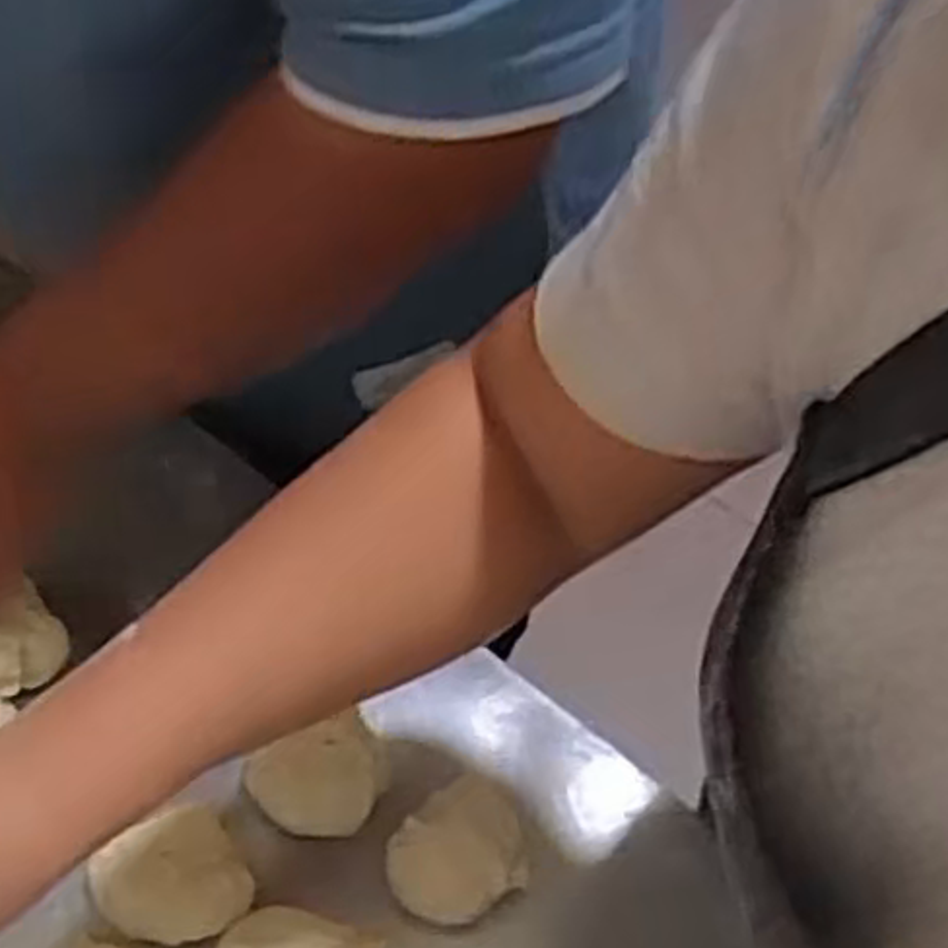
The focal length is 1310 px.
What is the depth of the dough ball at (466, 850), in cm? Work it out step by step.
Endpoints: (461, 772), (460, 930)
Actual size ≈ 7.0 cm
Size in pixels = sqrt((461 - 460)^2 + (930 - 772)^2) = 158 px
Distance from the camera = focal length * actual size / size in pixels = 1310 * 7.0 / 158 = 58.0 cm
